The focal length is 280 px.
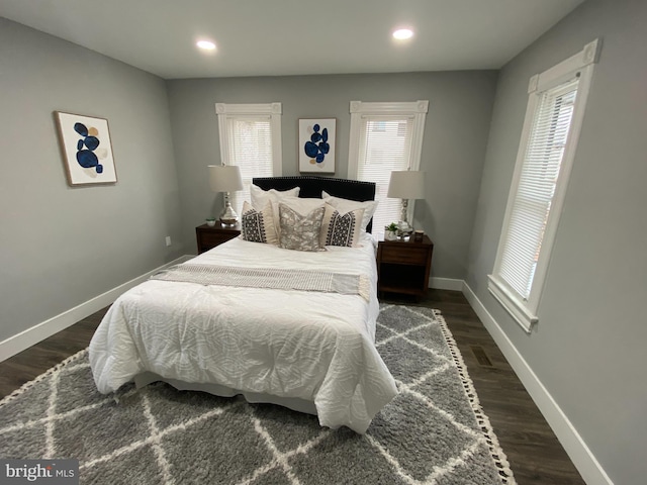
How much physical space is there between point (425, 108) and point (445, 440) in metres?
2.97

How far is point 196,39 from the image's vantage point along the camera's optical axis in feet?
7.45

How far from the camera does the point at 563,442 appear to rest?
150 centimetres

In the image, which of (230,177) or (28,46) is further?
(230,177)

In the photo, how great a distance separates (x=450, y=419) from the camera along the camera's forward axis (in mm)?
1643

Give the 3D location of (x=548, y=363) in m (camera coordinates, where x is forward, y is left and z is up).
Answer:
(1.71, -1.39, -0.75)

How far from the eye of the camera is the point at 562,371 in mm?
1579

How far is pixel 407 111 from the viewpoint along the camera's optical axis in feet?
9.96

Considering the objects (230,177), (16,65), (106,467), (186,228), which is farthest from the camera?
(186,228)

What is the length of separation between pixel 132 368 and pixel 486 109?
12.5 feet

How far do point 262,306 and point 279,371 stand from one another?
363 millimetres

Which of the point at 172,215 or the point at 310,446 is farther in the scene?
the point at 172,215

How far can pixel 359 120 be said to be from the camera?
3.14m

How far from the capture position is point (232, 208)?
3.51m

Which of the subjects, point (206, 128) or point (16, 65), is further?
point (206, 128)

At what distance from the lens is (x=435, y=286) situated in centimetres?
347

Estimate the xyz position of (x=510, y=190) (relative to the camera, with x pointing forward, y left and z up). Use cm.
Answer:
(237, -160, 45)

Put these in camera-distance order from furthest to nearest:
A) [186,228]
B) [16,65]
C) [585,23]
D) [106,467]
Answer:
[186,228], [16,65], [585,23], [106,467]

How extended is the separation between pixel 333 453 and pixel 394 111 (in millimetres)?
3117

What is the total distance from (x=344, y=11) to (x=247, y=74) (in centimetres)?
171

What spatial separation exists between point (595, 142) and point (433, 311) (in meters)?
1.91

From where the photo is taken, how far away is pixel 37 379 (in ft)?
6.18

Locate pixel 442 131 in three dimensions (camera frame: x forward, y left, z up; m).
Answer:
(3.04, -1.31, 1.22)
